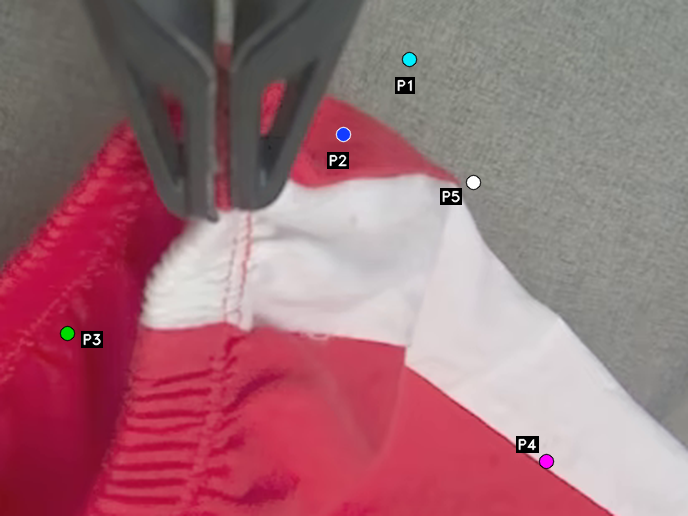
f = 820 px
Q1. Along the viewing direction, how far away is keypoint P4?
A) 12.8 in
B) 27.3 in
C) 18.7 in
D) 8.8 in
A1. D)

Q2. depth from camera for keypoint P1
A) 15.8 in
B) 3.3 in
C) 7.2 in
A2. C)

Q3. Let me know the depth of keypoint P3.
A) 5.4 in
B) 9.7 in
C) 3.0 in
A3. A)

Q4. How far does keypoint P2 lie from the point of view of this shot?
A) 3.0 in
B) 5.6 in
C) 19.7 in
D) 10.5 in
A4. B)

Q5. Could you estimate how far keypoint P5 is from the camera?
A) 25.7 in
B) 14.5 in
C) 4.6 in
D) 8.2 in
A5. D)

